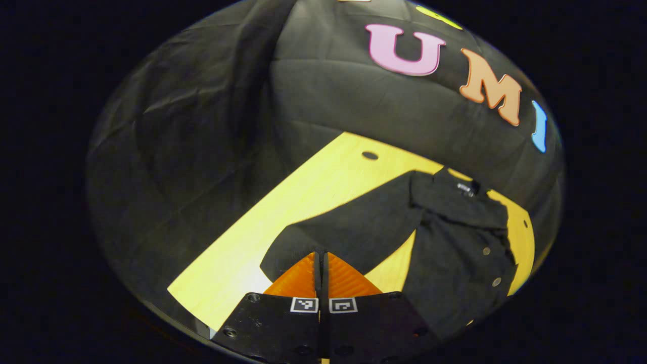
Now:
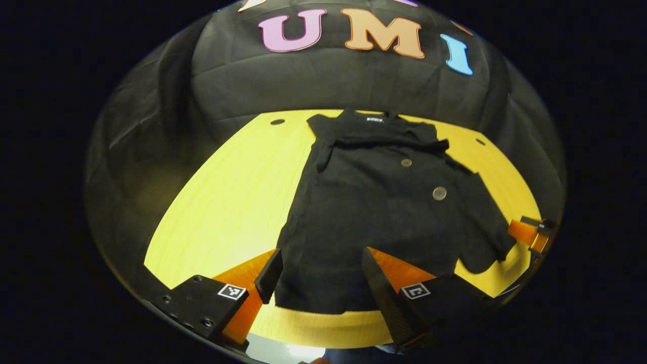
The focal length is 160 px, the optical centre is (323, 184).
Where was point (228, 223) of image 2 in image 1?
hidden
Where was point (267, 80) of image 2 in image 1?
[365, 96]
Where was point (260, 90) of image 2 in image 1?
[353, 105]
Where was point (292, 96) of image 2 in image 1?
[386, 125]
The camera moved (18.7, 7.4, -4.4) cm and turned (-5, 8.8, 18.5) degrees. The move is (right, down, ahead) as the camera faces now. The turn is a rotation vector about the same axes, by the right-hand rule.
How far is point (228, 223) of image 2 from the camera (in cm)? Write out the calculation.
Same point in image 1: hidden, so can't triangulate
Estimated depth ≈ 20.9 cm
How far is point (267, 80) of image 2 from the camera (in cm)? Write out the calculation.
Same point in image 1: (365, 96)
Lens distortion: too large to triangulate
Estimated depth ≈ 51.3 cm
